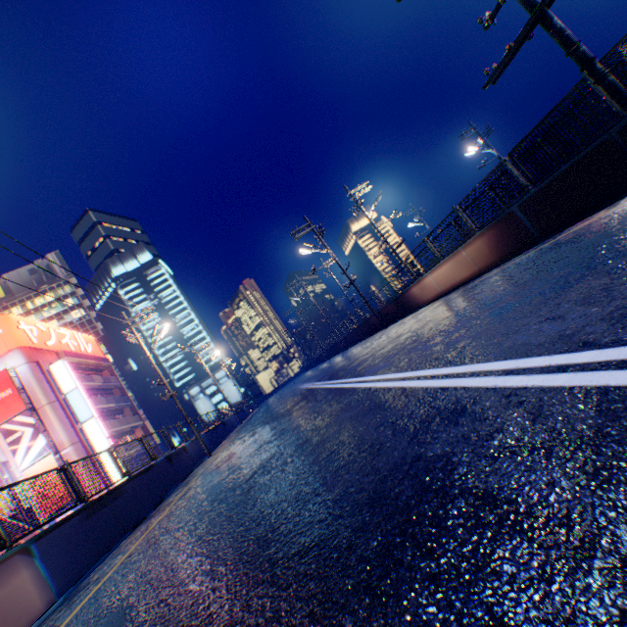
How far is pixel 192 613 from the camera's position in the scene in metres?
2.25

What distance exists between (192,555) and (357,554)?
108 inches

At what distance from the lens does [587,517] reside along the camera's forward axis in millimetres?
1076

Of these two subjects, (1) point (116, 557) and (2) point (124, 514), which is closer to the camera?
(1) point (116, 557)

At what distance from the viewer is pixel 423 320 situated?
10328mm

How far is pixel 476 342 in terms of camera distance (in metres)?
3.94

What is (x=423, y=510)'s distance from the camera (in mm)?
1656

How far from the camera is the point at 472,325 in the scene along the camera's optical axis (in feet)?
16.3

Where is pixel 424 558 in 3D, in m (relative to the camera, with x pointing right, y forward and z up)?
(0.48, 1.36, -1.07)

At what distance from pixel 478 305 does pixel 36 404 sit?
125 feet

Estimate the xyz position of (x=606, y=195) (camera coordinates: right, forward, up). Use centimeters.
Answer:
(680, 726, 273)

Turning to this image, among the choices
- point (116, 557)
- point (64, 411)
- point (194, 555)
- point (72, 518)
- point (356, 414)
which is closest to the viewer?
point (194, 555)

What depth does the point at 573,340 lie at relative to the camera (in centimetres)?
232

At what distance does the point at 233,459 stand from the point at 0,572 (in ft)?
15.6

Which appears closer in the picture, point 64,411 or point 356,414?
point 356,414

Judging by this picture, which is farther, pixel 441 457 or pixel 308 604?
pixel 441 457

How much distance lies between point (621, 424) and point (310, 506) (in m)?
2.20

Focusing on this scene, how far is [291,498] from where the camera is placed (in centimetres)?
311

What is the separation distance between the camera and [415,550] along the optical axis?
56.7 inches

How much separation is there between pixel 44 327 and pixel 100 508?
3664cm

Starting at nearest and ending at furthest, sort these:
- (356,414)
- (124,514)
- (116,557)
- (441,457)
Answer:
(441,457) → (356,414) → (116,557) → (124,514)

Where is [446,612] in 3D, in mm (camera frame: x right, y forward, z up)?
(461, 1089, -1040)

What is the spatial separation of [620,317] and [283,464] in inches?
163
